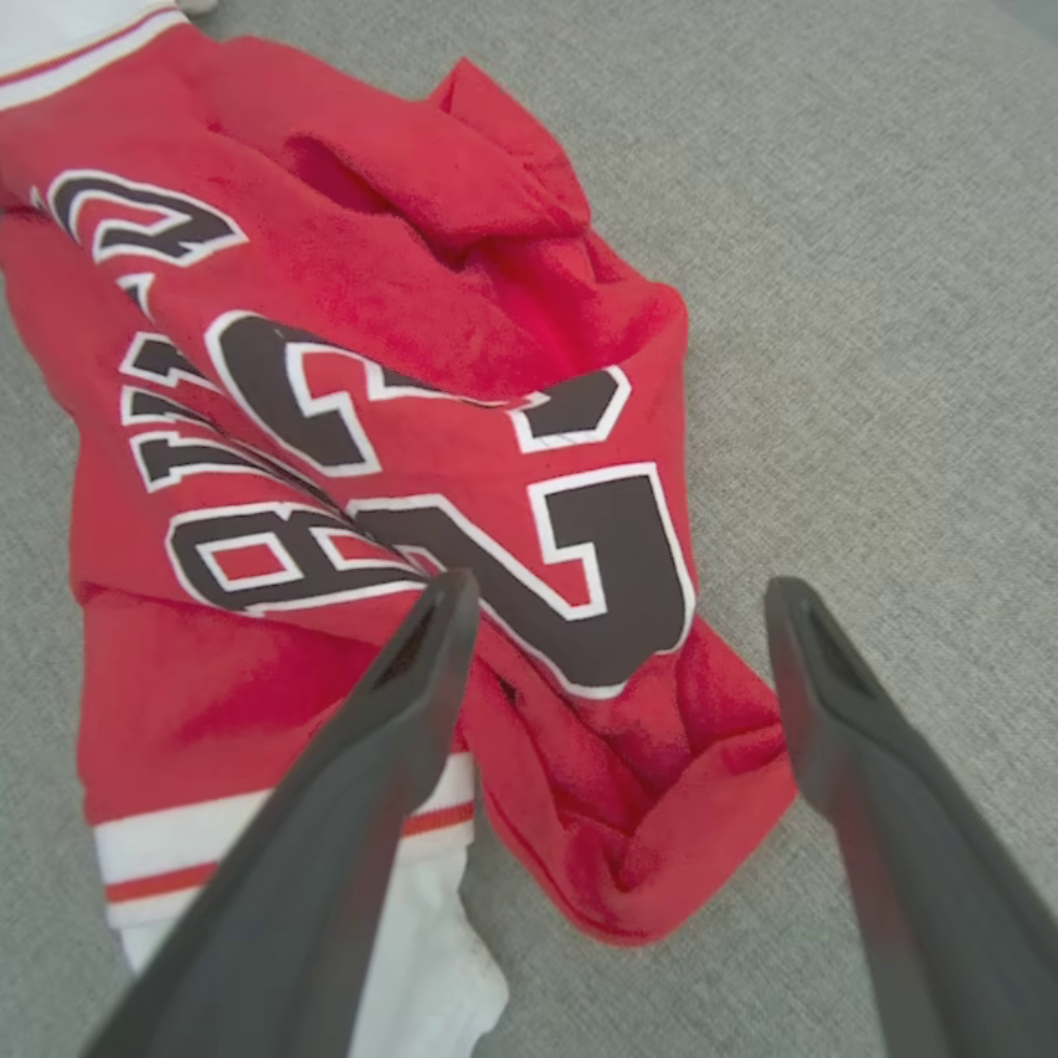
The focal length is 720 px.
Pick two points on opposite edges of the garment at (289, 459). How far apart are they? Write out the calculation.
Physical size ≈ 14.8 cm
Edge pixels: (72, 529), (683, 332)
Apparent size = √((683 − 72)² + (529 − 332)²) = 642 px
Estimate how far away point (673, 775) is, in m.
0.152
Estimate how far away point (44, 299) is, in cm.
17.4
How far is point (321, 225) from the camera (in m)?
0.157
